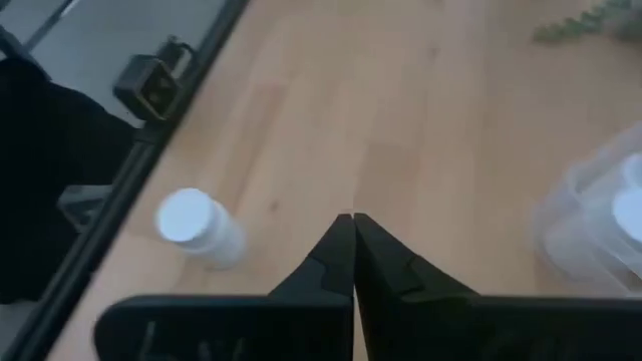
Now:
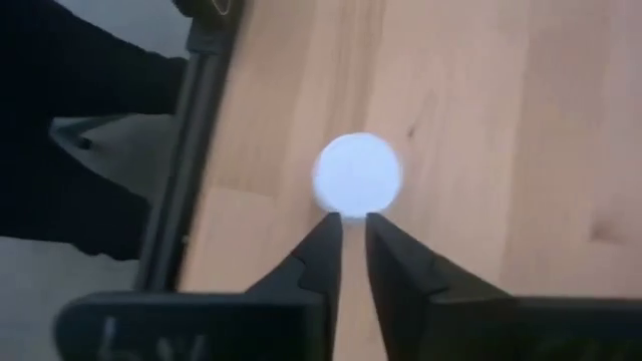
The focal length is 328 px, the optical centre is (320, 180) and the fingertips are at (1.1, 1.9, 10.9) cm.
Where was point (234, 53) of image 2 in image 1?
[168, 144]
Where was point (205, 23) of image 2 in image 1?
[153, 124]
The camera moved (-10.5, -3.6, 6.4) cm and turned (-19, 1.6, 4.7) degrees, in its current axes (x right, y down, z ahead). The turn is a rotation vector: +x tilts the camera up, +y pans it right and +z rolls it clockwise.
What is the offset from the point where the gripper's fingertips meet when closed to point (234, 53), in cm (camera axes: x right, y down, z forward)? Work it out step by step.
Match in image 1: (168, 144)
Lens distortion: small
Without the rotation = (168, 144) rotated by (19, -1.6, -4.7) degrees = (134, 39)
Shift in x = 134 - 234 = -100 px
Pixels from centre = 134 - 320 = -186 px
Depth = (focal length × move right - pixels from centre × move ahead) / shift = (328 × (-10.5) - (-186) × 6.4) / (-100) = (-3444 - (-1190.4)) / (-100) = -2253.6 / (-100) = 22.5 cm
Right of the camera = (x - centre x) × depth / focal length = (234 - 320) × 22.5 / 328 = -5.9 cm
Down from the camera = (y - centre y) × depth / focal length = (53 - 180) × 22.5 / 328 = -8.7 cm
Offset = (right, down, depth) - fingertips = (-5.9, -8.7, 22.5) - (1.1, 1.9, 10.9) = (-7.0, -10.6, 11.6) cm
Between the fingers? no
